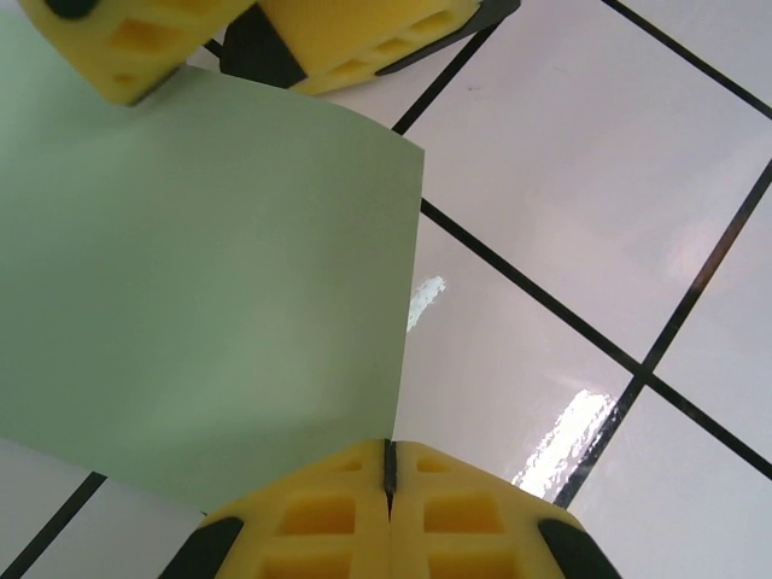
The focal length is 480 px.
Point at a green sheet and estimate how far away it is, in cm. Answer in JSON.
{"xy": [208, 241], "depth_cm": 13.1}
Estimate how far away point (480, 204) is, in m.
0.142
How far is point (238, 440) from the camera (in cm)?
12.2
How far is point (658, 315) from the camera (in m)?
0.140
